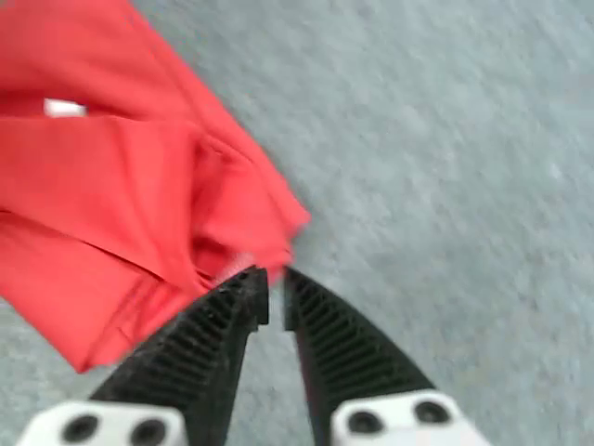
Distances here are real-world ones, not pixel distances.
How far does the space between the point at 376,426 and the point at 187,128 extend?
18.0cm

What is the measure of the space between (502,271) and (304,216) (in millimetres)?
140

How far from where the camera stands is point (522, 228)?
0.274 m

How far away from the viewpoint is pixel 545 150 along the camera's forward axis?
0.874ft

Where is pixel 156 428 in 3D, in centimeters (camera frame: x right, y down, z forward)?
(-2.3, 3.7, 7.3)

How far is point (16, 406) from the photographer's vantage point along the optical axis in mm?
236

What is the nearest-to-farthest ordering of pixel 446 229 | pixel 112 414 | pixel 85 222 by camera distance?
pixel 112 414 < pixel 85 222 < pixel 446 229

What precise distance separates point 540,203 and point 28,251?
30.3 cm

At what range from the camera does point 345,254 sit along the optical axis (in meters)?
0.255

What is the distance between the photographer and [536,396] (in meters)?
0.303

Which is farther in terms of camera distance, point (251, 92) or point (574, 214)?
point (574, 214)

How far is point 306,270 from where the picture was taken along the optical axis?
25.2 cm

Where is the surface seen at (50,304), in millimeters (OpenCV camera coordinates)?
(-126, 46, 222)

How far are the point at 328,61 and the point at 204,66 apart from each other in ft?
0.220

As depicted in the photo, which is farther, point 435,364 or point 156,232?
point 435,364

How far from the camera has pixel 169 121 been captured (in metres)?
0.218

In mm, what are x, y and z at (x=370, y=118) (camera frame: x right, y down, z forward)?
(46, -57, 243)

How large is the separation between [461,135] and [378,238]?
0.080m

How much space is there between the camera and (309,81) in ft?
0.766

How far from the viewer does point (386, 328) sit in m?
0.269

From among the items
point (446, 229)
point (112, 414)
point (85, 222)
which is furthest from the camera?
point (446, 229)

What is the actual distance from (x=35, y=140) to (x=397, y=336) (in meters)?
0.235

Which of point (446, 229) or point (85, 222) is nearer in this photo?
point (85, 222)
